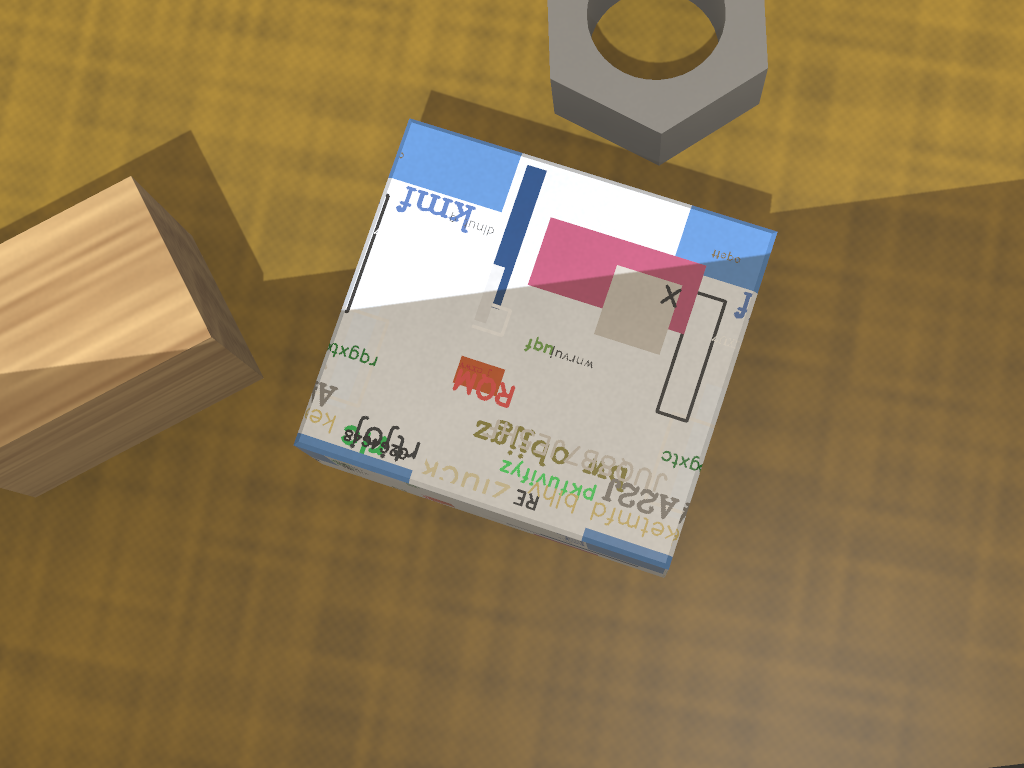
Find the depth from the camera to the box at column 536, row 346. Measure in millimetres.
about 291 mm
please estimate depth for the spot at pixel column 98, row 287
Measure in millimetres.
about 285 mm
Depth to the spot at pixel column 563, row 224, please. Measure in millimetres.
about 294 mm
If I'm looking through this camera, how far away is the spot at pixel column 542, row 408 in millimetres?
about 289 mm
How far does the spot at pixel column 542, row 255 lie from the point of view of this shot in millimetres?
about 293 mm
